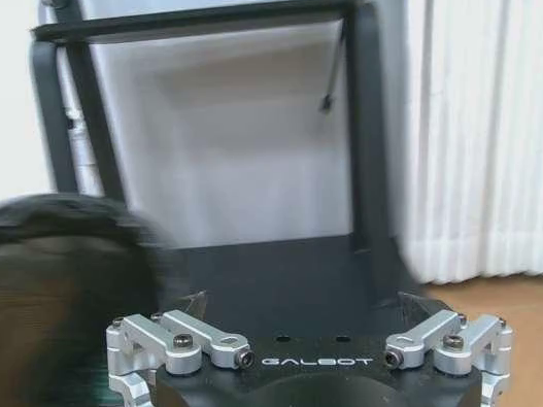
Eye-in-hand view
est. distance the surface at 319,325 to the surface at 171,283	41.8 cm.
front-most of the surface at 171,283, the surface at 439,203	The surface at 171,283.
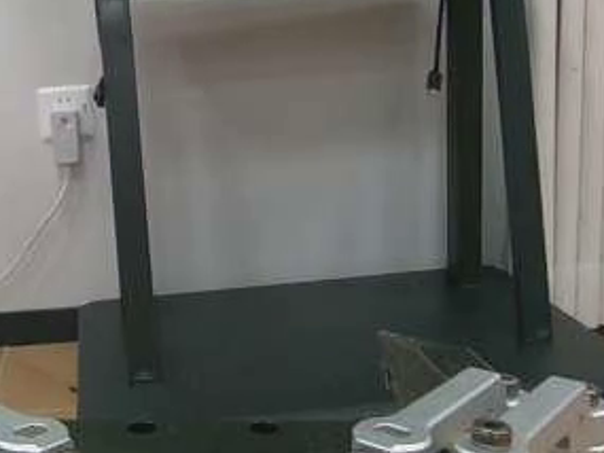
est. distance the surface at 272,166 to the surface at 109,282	33.4 cm.
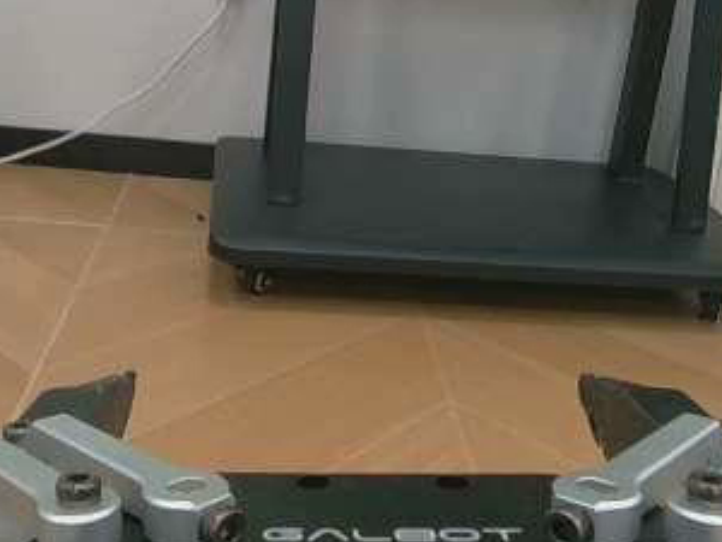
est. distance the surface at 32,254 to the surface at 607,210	74.5 cm.
